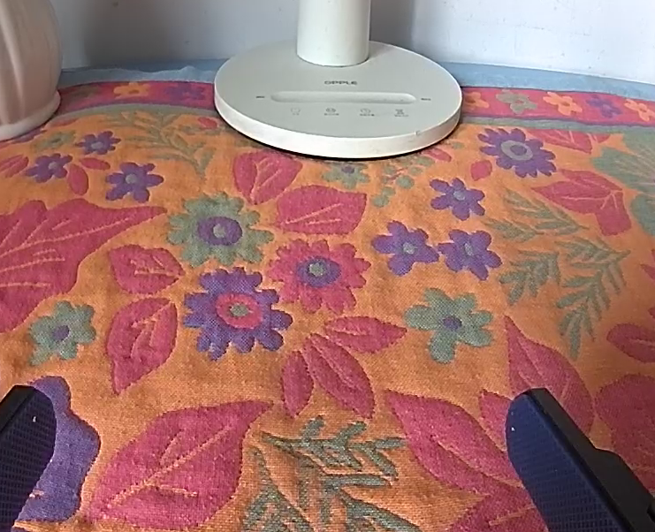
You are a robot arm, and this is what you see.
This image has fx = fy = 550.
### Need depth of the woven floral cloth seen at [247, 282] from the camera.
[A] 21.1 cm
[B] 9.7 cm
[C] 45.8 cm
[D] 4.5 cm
A

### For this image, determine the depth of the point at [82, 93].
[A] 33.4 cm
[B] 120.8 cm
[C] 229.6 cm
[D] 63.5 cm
A

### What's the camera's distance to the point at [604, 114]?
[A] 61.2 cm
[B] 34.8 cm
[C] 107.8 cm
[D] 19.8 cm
B

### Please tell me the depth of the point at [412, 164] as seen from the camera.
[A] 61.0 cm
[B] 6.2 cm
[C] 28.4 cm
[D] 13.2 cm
C

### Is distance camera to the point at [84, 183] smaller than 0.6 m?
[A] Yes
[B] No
A

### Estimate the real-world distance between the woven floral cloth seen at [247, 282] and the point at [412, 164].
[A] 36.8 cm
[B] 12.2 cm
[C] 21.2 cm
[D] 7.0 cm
B

